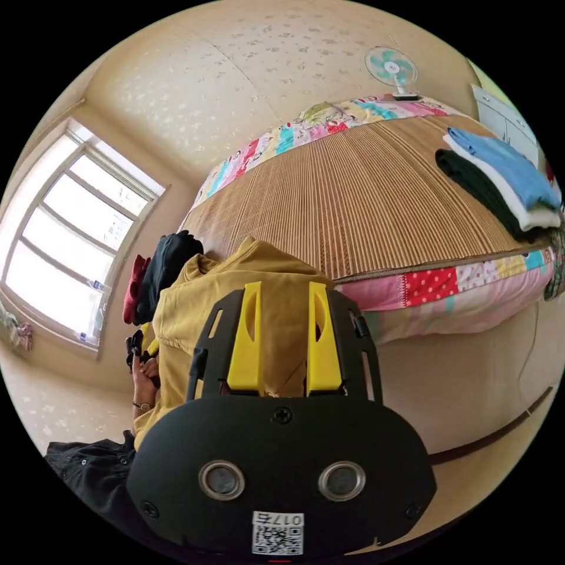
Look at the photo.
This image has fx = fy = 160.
**Question:** Tell me the distance from the viewpoint to pixel <416, 201>.
**Answer:** about 290 mm

**Question:** Range to pixel <355, 254>?
**Answer:** about 329 mm

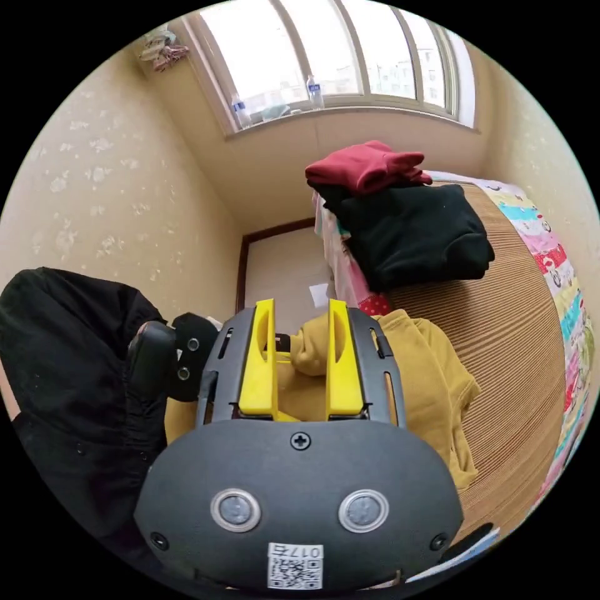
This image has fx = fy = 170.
**Question:** Tell me the distance from the viewpoint to pixel <347, 405>.
**Answer:** about 60 mm

**Question:** Range to pixel <244, 370>?
**Answer:** about 73 mm

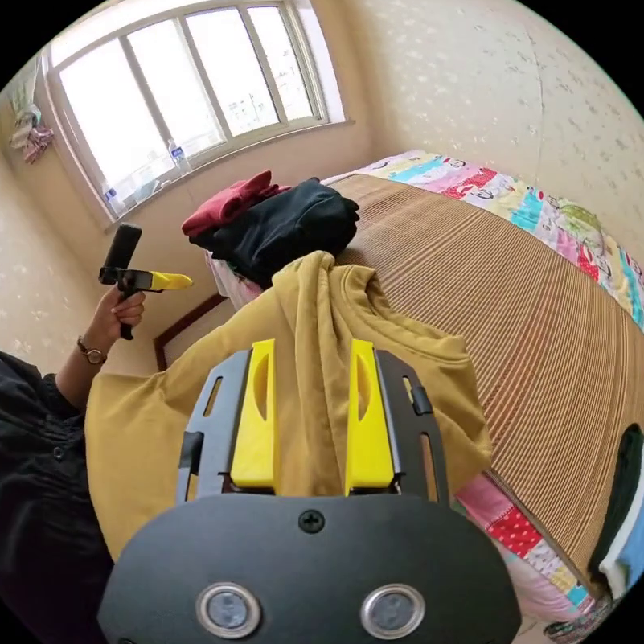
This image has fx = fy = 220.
**Question:** Tell me the distance from the viewpoint to pixel <405, 156>.
**Answer:** about 1391 mm

**Question:** Range to pixel <167, 299>?
**Answer:** about 1459 mm

